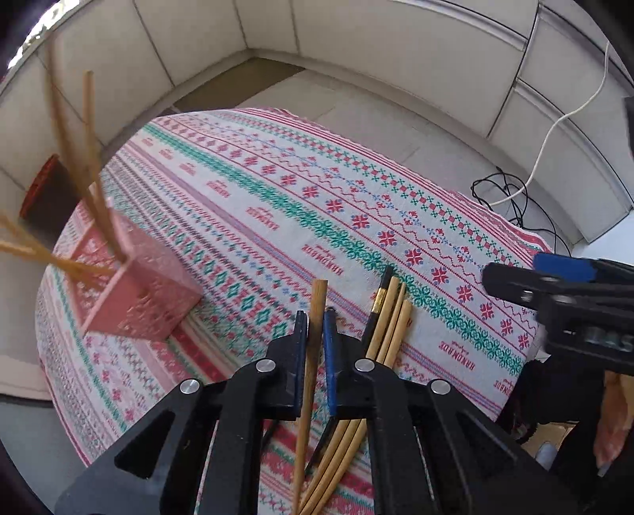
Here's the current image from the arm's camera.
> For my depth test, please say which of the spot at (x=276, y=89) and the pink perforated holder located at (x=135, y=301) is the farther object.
the spot at (x=276, y=89)
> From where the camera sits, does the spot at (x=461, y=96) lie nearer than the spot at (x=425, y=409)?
nope
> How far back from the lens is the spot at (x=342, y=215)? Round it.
22 cm
